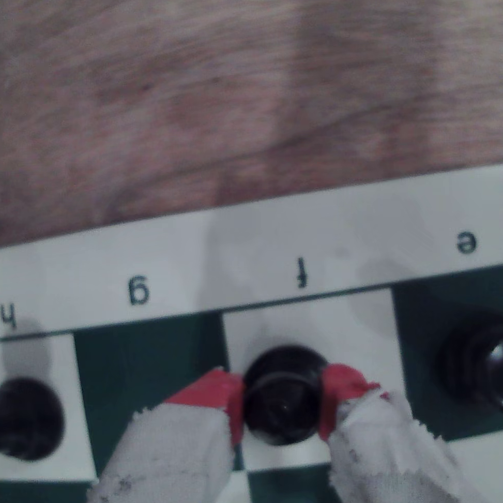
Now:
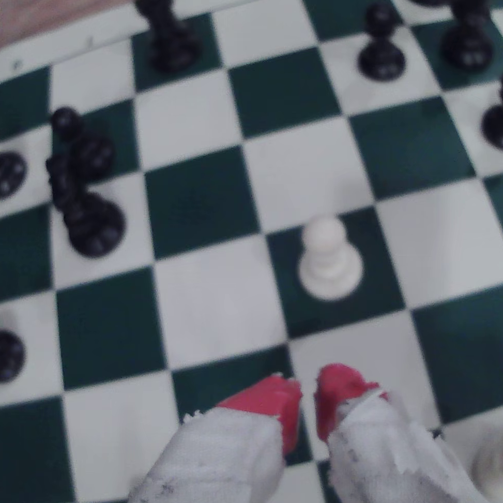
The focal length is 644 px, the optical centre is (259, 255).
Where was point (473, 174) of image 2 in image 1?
out of view
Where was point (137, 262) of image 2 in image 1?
out of view
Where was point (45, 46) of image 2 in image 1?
[197, 252]
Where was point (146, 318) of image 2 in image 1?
out of view
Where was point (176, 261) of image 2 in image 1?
out of view
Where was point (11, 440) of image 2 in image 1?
out of view
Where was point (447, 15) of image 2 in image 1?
out of view
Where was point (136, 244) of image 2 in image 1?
out of view
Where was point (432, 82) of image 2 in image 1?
out of view
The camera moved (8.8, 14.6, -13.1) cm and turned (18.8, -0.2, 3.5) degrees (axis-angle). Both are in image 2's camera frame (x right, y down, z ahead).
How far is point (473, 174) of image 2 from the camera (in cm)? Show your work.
In image 1: out of view, so can't triangulate
Depth by eye: about 20.2 cm
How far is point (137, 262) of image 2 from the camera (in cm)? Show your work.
In image 1: out of view, so can't triangulate
Depth by eye: about 21.1 cm
